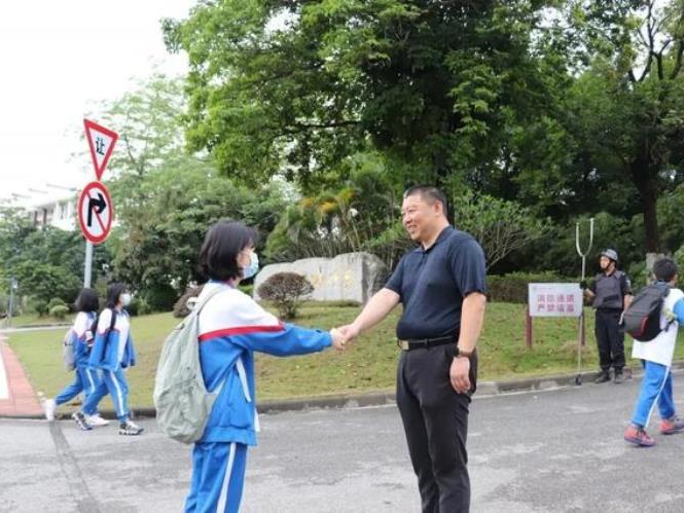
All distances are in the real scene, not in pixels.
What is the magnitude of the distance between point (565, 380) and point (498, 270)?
18.9 metres

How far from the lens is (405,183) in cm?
1556

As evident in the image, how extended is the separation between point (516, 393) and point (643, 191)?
537 inches

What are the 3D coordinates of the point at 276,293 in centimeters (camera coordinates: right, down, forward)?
(-150, 85, 1556)

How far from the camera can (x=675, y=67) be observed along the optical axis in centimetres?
1969

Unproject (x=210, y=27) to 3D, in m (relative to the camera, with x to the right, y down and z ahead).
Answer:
(-2.42, -4.21, 12.49)

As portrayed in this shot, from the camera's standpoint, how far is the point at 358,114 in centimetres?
1515

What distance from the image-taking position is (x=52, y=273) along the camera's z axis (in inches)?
1630

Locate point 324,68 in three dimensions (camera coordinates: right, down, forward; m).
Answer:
(-0.33, -3.55, 12.84)

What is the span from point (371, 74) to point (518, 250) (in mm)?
15394

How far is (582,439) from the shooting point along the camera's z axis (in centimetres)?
658

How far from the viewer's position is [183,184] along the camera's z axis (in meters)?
33.4

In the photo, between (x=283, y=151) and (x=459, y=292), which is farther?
(x=283, y=151)

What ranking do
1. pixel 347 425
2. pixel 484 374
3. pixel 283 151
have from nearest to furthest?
pixel 347 425
pixel 484 374
pixel 283 151

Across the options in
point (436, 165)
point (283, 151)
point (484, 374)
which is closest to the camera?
point (484, 374)

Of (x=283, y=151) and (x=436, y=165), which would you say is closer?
(x=436, y=165)

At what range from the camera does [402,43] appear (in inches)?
474

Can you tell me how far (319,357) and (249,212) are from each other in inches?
860

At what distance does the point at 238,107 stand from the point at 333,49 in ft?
7.97

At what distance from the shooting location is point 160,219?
108ft

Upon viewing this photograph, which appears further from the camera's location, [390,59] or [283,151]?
[283,151]

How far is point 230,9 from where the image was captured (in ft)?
41.0

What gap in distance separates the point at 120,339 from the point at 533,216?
1937 centimetres
